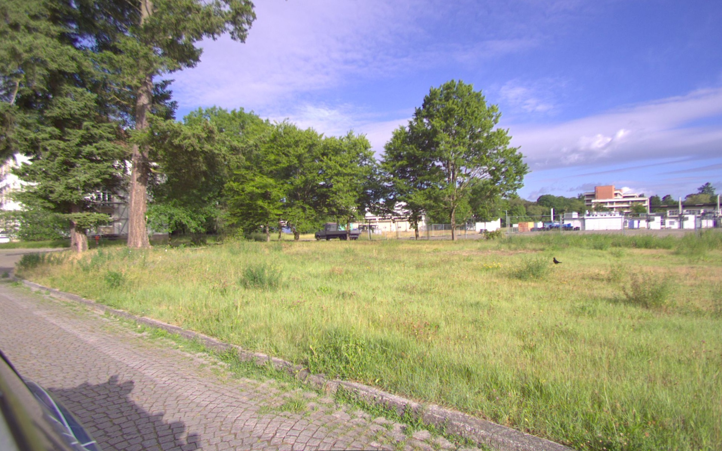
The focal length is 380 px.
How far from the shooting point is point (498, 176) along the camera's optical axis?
2531cm

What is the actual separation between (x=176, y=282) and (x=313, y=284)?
3.27 meters

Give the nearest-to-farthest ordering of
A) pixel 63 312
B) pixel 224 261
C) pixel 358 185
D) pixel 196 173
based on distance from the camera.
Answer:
pixel 63 312, pixel 224 261, pixel 196 173, pixel 358 185

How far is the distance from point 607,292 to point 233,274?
29.3ft

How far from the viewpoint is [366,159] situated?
33.8 m

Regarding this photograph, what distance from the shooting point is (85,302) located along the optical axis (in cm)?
831

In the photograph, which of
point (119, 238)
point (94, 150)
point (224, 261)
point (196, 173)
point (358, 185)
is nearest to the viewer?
point (224, 261)

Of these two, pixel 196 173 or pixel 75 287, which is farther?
pixel 196 173

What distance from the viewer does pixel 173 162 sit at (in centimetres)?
1943

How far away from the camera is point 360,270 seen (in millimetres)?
12119

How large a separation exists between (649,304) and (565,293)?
165cm

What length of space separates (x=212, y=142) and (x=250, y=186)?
1393 cm

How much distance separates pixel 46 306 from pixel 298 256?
10008 millimetres

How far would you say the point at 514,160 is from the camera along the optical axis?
24.6 m

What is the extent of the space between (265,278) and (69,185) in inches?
608

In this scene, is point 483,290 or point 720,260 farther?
point 720,260

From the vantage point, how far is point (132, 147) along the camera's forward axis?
2183 centimetres

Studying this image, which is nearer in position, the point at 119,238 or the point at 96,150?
the point at 96,150

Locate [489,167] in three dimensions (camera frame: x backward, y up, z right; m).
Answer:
(-28.18, 4.16, 10.07)

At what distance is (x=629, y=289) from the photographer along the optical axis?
8.31 m

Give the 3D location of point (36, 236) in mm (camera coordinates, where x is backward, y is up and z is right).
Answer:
(-40394, -1320, -34321)

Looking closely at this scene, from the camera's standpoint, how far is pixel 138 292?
7.91m

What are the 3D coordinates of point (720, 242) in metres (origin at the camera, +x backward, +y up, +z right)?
(-18.21, -0.89, 17.72)
